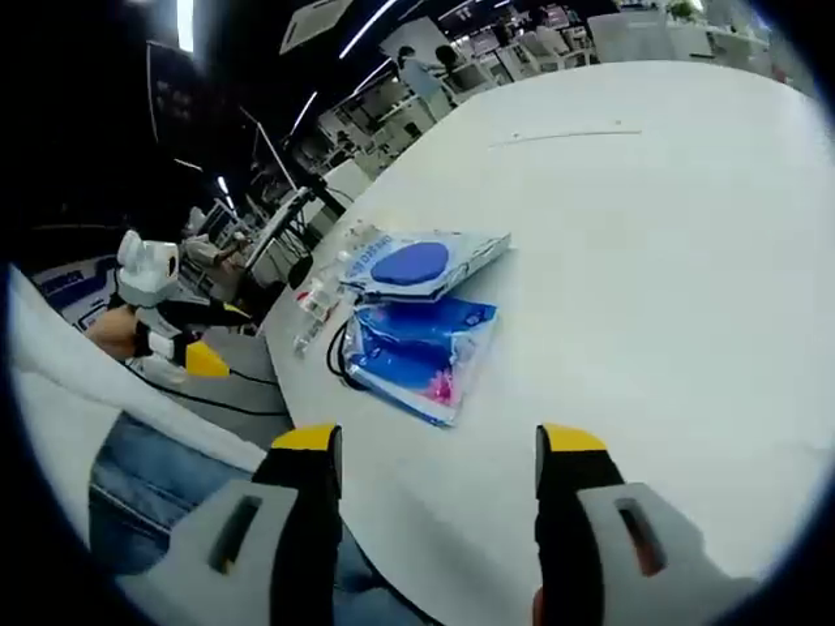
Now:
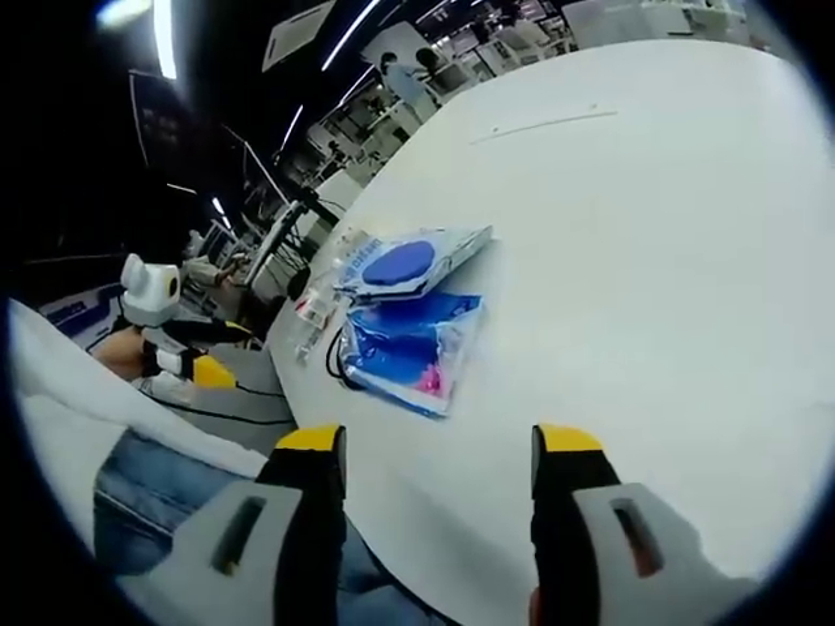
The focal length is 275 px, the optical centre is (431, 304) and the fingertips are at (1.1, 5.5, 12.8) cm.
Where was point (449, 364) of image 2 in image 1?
[461, 373]
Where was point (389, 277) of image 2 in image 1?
[400, 276]
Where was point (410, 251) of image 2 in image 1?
[423, 251]
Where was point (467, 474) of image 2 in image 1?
[471, 484]
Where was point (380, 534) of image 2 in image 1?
[376, 540]
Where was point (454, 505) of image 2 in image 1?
[455, 515]
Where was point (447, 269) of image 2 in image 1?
[463, 275]
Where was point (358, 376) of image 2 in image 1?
[361, 376]
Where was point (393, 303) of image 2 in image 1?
[404, 304]
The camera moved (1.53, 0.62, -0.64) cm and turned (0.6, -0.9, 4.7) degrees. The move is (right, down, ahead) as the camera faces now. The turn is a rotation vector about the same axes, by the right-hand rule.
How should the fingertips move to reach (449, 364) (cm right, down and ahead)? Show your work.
Same point in image 1: (461, 373)
Lens distortion: small
With the camera's turn undone = (461, 373) rotated by (-0.6, 0.9, -4.7) degrees = (471, 373)
Shift in x = 471 - 449 = 22 px
Pixels from centre = 471 - 431 = 40 px
Depth = (focal length × move right - pixels from centre × move ahead) / shift = (275 × 1.53 - 40 × (-0.64)) / 22 = (420.75 - (-25.6)) / 22 = 446.35 / 22 = 20.3 cm
Right of the camera = (x - centre x) × depth / focal length = (449 - 431) × 20.3 / 275 = 1.3 cm
Down from the camera = (y - centre y) × depth / focal length = (364 - 304) × 20.3 / 275 = 4.4 cm
From the fingertips = (right, down, depth) - fingertips = (1.3, 4.4, 20.3) - (1.1, 5.5, 12.8) = (0.2, -1.1, 7.5) cm
Between the fingers? no
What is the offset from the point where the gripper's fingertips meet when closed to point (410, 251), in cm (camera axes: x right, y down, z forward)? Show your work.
Same point in image 1: (423, 251)
Lens distortion: small
With the camera's turn undone = (423, 251) rotated by (-0.6, 0.9, -4.7) degrees = (423, 255)
Shift in x = 423 - 410 = 13 px
Pixels from centre = 423 - 431 = -8 px
Depth = (focal length × move right - pixels from centre × move ahead) / shift = (275 × 1.53 - (-8) × (-0.64)) / 13 = (420.75 - 5.12) / 13 = 415.63 / 13 = 32.0 cm
Right of the camera ≈ -2.5 cm
Down from the camera ≈ -6.4 cm
From the fingertips = (right, down, depth) - fingertips = (-2.5, -6.4, 32.0) - (1.1, 5.5, 12.8) = (-3.6, -11.9, 19.2) cm
Between the fingers? no
